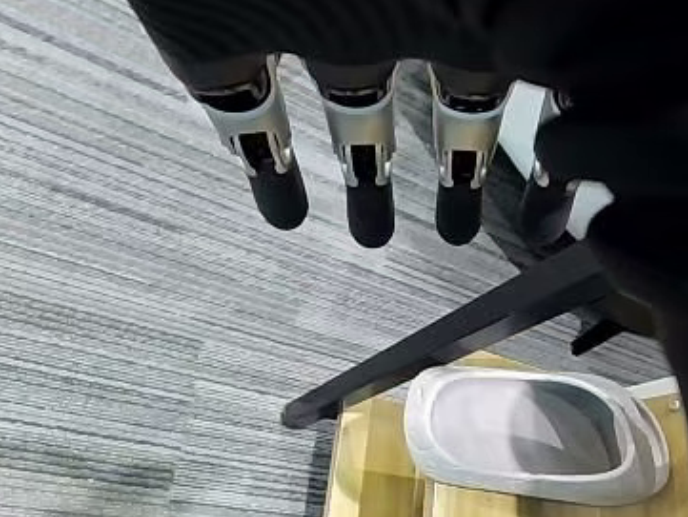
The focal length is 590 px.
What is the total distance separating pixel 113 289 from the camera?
68.2cm

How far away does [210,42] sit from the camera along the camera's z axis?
94mm

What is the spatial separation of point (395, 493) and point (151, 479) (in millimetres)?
250

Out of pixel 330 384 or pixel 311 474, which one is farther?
pixel 311 474

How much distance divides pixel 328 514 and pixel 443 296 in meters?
0.415

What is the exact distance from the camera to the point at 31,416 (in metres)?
0.592

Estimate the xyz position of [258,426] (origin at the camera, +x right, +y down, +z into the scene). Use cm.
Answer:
(-9.9, 19.3, 67.9)

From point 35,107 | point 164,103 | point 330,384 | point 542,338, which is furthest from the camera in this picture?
point 542,338

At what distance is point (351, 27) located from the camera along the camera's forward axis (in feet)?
0.283

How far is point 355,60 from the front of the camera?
3.64 inches

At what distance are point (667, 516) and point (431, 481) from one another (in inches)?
8.52

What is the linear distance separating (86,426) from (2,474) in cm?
8.0

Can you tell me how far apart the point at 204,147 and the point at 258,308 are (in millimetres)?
218

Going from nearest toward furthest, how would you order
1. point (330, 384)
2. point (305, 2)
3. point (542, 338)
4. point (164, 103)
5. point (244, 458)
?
1. point (305, 2)
2. point (330, 384)
3. point (244, 458)
4. point (164, 103)
5. point (542, 338)

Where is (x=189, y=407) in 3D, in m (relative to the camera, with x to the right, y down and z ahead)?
(-0.168, 0.164, 0.656)

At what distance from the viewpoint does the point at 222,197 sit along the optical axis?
0.793 meters

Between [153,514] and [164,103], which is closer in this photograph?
[153,514]

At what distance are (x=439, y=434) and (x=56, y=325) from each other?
441 millimetres

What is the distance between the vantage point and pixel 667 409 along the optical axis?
1.627ft

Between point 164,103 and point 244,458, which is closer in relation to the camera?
point 244,458

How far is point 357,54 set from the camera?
0.300 feet

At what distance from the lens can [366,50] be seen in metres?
0.090

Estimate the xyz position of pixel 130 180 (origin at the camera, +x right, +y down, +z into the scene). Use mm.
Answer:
(-244, -85, 749)
